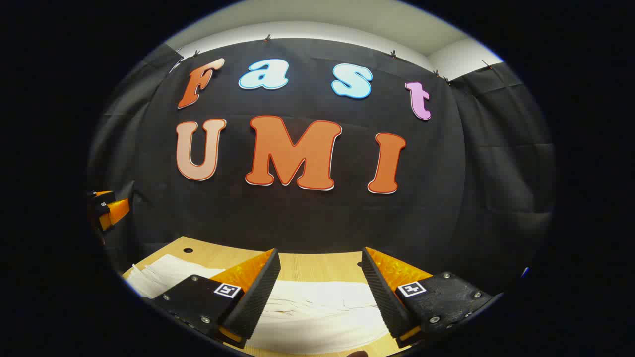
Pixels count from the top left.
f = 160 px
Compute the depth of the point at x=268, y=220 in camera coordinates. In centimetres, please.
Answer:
64.9 cm.
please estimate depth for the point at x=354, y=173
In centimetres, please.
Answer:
66.9 cm.
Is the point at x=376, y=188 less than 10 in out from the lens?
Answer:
No.
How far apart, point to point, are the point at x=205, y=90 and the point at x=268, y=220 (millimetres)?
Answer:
775 mm.
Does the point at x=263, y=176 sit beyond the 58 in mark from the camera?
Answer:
No.
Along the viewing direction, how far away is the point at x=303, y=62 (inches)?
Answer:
21.0 in.
